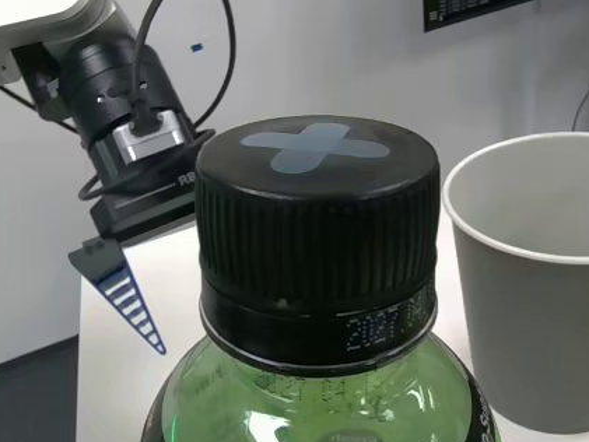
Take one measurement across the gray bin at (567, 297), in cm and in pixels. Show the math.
Actual size: about 28.9 cm
Opposite edges: (553, 133), (553, 432)
Apparent size = 432 - 133 = 299 px
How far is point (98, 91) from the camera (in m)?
0.43
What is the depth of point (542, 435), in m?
0.53
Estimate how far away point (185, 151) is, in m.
0.41
